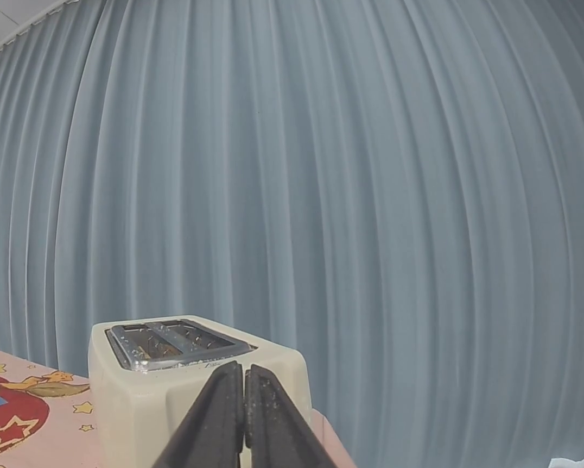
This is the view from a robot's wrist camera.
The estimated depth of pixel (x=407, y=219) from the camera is 89 cm.
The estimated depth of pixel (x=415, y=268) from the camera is 88 cm.
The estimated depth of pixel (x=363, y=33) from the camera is 96 cm.
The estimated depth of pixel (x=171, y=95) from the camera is 103 cm.
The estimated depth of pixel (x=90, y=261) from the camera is 98 cm.
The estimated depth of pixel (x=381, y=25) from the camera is 96 cm.
